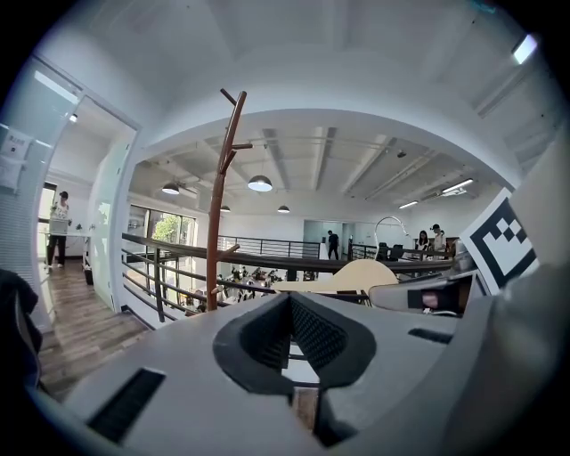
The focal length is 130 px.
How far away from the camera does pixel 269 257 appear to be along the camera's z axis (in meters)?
0.88

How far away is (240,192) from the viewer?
6.60 metres

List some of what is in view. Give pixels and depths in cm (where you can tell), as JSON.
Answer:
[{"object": "hanger", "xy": [355, 277]}, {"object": "rack", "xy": [214, 223], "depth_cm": 39.5}]

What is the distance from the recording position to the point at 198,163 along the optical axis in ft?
12.59

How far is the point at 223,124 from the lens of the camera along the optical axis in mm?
1067

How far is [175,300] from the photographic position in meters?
4.43

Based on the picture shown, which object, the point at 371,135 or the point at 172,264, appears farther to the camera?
the point at 172,264

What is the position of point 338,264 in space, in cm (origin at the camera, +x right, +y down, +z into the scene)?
(33.7, 24.9, 81.1)

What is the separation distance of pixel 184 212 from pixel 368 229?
8512mm

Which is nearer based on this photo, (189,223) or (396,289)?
(396,289)

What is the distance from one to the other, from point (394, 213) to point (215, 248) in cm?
796.5

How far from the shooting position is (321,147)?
3.38m

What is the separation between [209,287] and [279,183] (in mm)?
5927

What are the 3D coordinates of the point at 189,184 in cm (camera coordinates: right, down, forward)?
(-397.3, -170.1, 468.2)

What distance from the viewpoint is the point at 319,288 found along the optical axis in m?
0.21

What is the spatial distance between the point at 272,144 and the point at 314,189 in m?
3.46

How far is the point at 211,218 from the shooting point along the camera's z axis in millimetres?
391

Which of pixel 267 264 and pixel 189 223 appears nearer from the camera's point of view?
pixel 267 264
